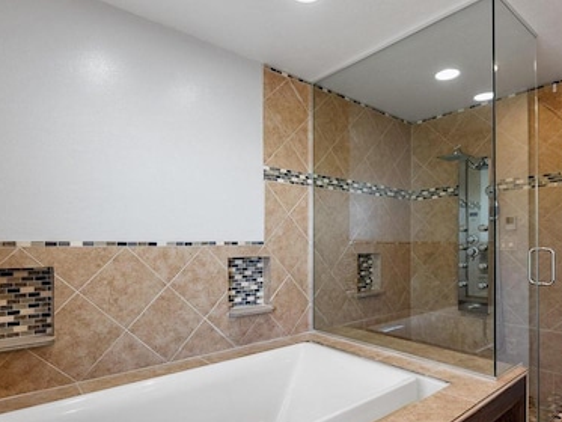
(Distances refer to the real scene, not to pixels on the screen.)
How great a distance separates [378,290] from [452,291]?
0.52 m

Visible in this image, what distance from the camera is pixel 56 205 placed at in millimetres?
1673

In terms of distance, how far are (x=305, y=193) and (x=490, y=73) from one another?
4.21 ft

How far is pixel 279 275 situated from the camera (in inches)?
94.3

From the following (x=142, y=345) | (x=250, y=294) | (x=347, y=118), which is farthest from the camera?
(x=347, y=118)

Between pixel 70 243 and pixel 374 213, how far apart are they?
1.90 metres

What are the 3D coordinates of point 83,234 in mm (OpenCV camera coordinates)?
(-911, 121, 1724)

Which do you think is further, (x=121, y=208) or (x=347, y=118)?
(x=347, y=118)

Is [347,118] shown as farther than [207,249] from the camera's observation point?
Yes

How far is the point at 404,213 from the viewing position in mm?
2529

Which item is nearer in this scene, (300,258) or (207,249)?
(207,249)

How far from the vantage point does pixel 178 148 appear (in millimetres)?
2071

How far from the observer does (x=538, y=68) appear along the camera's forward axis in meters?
2.53

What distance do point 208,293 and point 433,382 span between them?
49.9 inches

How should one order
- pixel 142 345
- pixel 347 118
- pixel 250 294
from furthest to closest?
pixel 347 118
pixel 250 294
pixel 142 345

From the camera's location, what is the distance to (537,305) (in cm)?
218

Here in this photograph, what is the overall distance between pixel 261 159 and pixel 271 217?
38cm

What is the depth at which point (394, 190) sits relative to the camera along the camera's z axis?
2593mm

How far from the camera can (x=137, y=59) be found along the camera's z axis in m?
1.98

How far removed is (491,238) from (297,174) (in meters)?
1.29

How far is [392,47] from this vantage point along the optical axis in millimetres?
2283

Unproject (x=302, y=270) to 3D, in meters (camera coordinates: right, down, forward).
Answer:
(0.16, 0.43, 2.52)

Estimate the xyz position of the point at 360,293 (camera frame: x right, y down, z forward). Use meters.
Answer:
(0.59, 0.61, 2.56)
